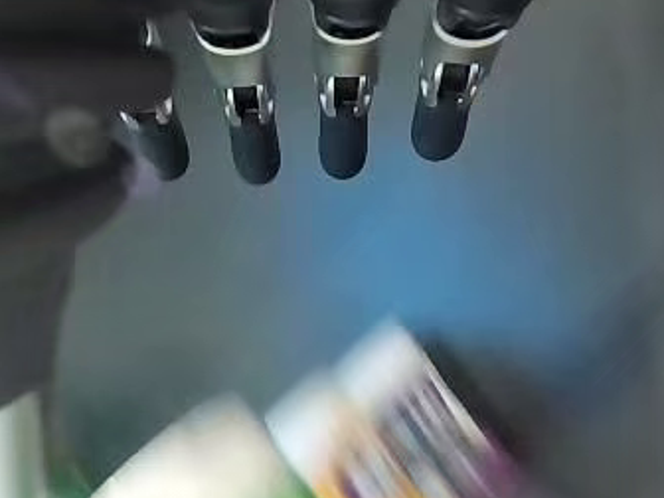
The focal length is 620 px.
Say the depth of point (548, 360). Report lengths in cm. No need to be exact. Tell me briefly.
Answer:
The scene depth at point (548, 360) is 35 centimetres.
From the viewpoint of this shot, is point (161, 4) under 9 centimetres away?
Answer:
yes
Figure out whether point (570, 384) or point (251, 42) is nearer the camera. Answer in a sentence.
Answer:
In this photo, of point (251, 42) and point (570, 384), the one closer to the camera is point (251, 42).
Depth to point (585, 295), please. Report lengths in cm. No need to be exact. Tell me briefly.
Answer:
Point (585, 295) appears at a camera distance of 34 centimetres.
